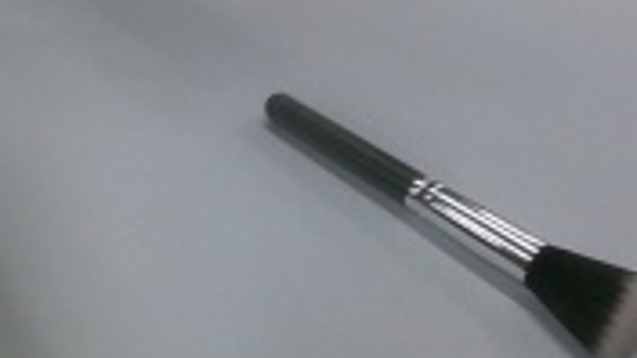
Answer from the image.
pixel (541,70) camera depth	31.5cm
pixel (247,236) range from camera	25.3cm
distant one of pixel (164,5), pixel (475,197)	Pixel (164,5)
